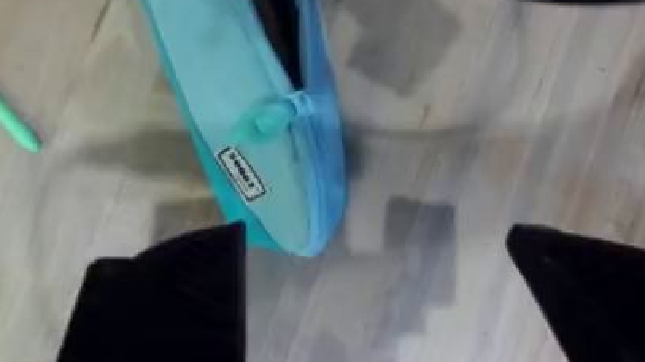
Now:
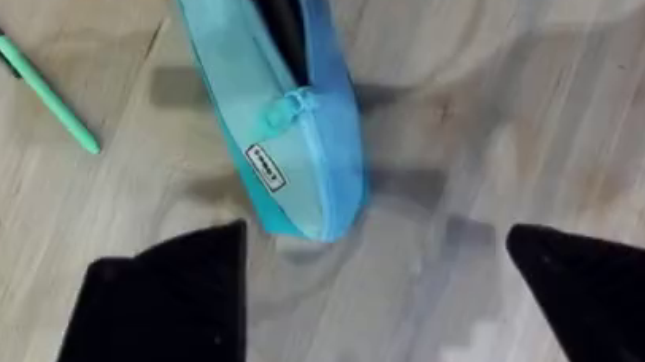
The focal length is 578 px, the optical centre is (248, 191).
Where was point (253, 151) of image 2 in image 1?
[227, 155]
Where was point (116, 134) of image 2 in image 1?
[59, 129]
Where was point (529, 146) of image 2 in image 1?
[510, 151]
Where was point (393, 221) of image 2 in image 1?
[370, 230]
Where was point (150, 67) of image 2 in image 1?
[97, 51]
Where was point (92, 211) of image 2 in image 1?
[31, 219]
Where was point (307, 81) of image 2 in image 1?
[302, 84]
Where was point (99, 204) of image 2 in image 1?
[39, 210]
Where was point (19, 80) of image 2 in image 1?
out of view
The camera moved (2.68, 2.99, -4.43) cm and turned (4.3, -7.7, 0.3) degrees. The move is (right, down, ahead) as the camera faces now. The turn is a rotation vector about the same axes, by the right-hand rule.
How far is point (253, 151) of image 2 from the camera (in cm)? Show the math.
Match in image 1: (227, 155)
Lens distortion: small
With the camera's turn undone = (227, 155) rotated by (-4.3, 7.7, -0.3) degrees = (305, 198)
Parallax in x = 305 − 253 = 52 px
Pixels from centre = 305 − 248 = 57 px
Depth = (focal length × move right − pixels from centre × move ahead) ÷ parallax = (578 × 2.68 − 57 × (-4.43)) ÷ 52 = (1549.04 − (-252.51)) ÷ 52 = 1801.55 ÷ 52 = 34.6 cm
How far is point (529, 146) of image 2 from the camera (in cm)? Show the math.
Match in image 1: (510, 151)
Lens distortion: small
With the camera's turn undone = (510, 151) rotated by (-4.3, 7.7, -0.3) degrees = (609, 191)
Parallax in x = 609 − 529 = 80 px
Pixels from centre = 609 − 248 = 361 px
Depth = (focal length × move right − pixels from centre × move ahead) ÷ parallax = (578 × 2.68 − 361 × (-4.43)) ÷ 80 = (1549.04 − (-1599.23)) ÷ 80 = 3148.27 ÷ 80 = 39.4 cm
